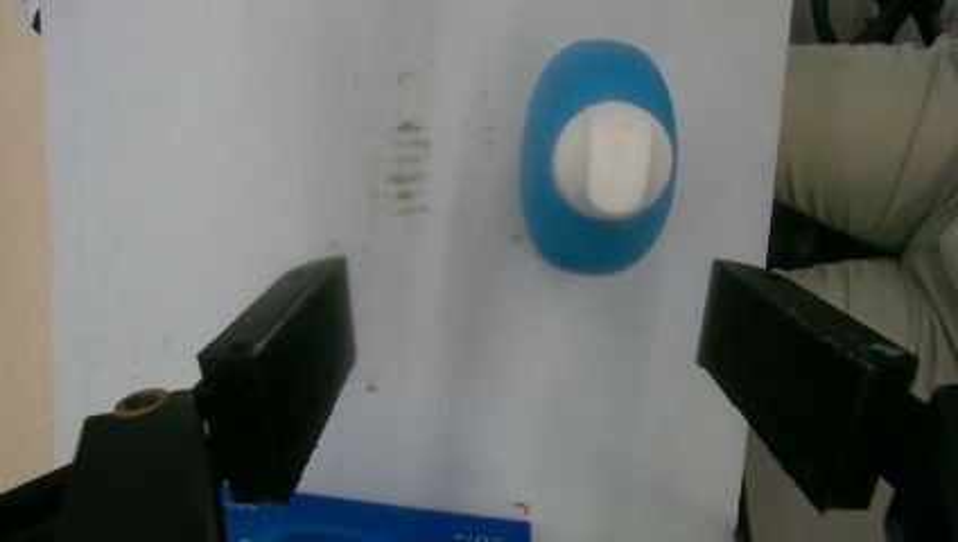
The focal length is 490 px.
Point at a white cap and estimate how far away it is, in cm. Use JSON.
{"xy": [613, 145], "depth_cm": 13.0}
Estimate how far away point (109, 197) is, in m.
0.350
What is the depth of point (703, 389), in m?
0.328
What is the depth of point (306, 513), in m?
0.331
